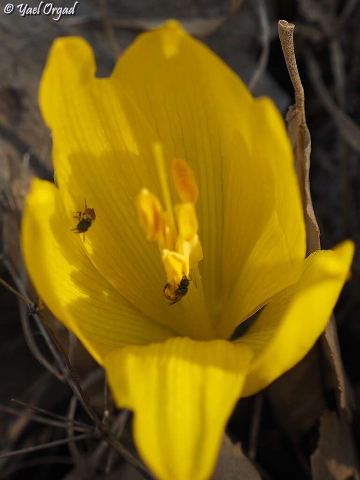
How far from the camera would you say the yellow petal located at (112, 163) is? 14.8 centimeters
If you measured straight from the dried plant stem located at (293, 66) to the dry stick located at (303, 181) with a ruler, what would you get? 1.9 centimeters
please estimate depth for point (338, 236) 19.6 centimeters
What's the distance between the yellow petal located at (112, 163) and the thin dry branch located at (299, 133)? 3.0 centimeters
